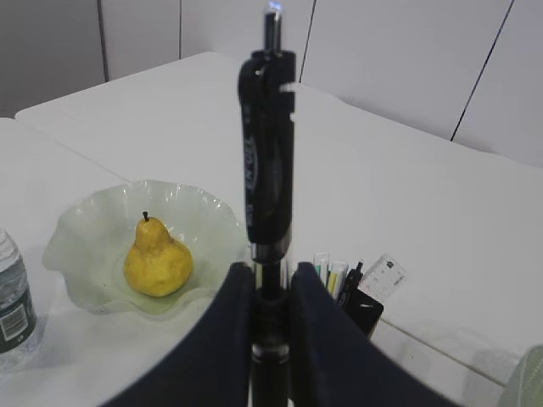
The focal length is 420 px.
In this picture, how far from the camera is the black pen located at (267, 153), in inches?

3.8

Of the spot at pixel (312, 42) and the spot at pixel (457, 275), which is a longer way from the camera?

spot at pixel (312, 42)

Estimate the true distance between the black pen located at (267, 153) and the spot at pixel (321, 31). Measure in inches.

38.8

